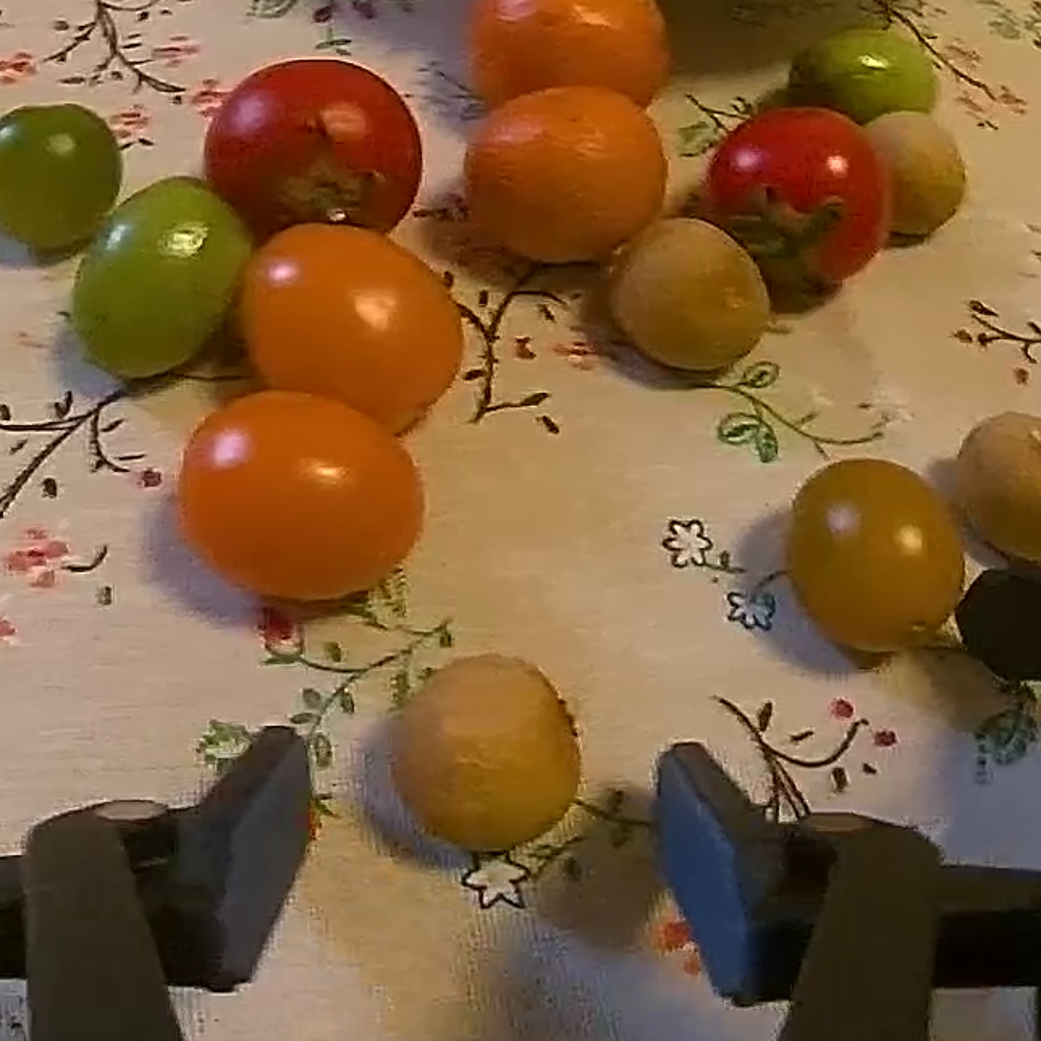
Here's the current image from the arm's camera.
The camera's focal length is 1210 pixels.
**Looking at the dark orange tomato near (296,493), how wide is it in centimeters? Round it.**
4 centimeters

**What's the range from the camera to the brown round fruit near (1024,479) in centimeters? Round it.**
19 centimeters

